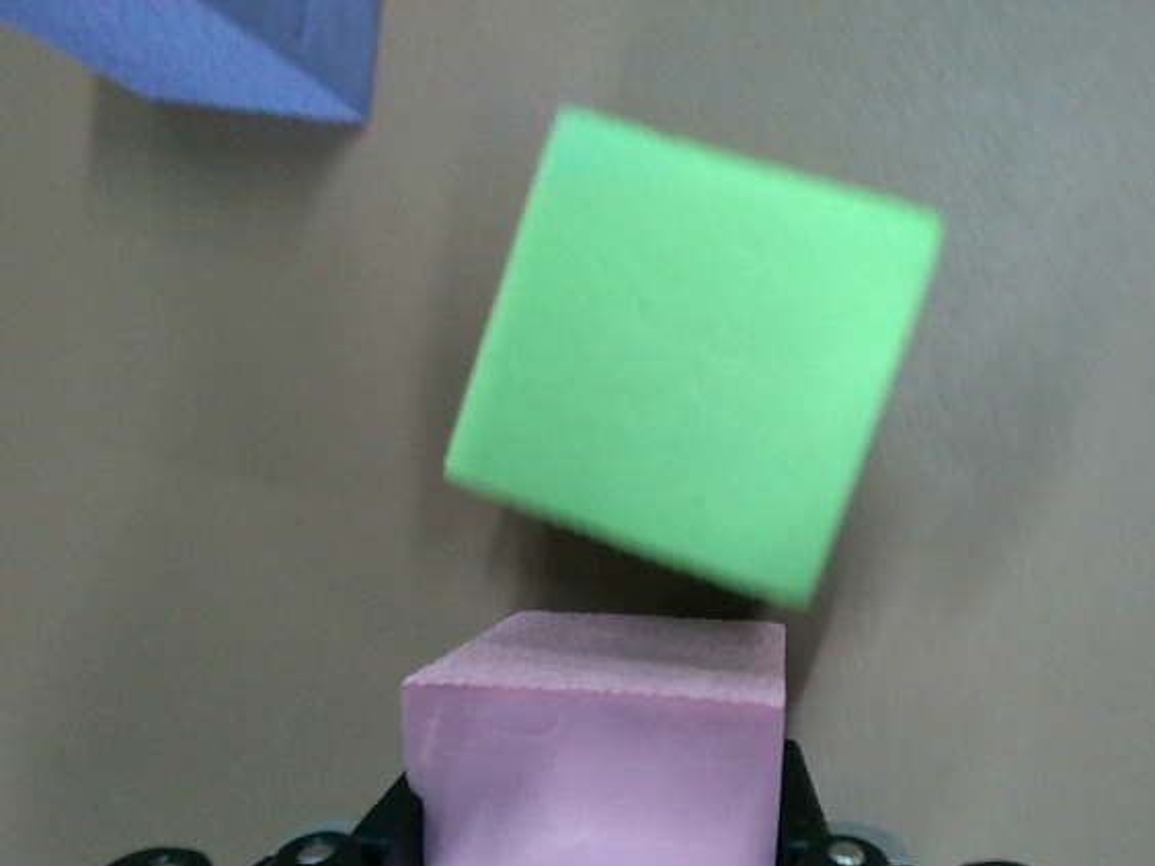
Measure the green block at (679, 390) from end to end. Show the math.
Real size: about 6.2 cm
Opposite edges: (629, 548), (754, 160)
Apparent size = sqrt((754 - 629)^2 + (548 - 160)^2) = 408 px
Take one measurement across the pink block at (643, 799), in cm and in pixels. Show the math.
Real size: about 5.8 cm
Opposite edges: (423, 799), (778, 799)
Apparent size = 778 - 423 = 355 px
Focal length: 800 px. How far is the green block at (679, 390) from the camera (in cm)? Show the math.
Depth = focal length * real size / apparent size = 800 * 6.2 / 408 = 12.2 cm
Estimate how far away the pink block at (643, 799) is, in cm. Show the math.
Depth = focal length * real size / apparent size = 800 * 5.8 / 355 = 13.1 cm
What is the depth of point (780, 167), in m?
0.174
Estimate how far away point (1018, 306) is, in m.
0.169
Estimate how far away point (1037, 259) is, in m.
0.167
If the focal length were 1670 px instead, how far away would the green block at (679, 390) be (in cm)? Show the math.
Depth = focal length * real size / apparent size = 1670 * 6.2 / 408 = 25.4 cm
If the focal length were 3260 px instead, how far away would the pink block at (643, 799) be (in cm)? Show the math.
Depth = focal length * real size / apparent size = 3260 * 5.8 / 355 = 53.3 cm
